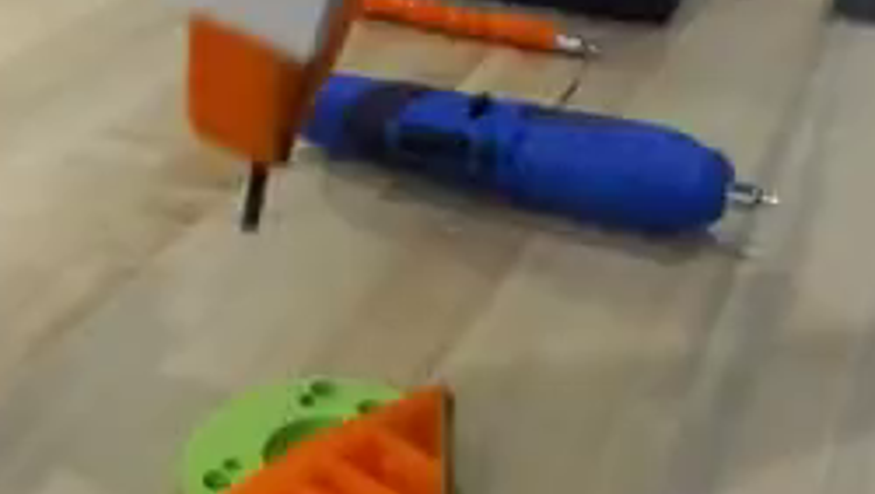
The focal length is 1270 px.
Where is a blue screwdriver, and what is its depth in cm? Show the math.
Position in the image: (607, 169)
Edges: (532, 208), (551, 111)
Size in pixels = √((551 - 532)² + (208 - 111)²) = 99 px
Physical size ≈ 4.3 cm
Depth = focal length × physical size / size in pixels = 1270 × 4.3 / 99 = 55.2 cm
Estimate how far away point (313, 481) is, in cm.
16.0
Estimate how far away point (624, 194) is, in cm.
55.0
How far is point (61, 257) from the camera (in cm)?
53.3
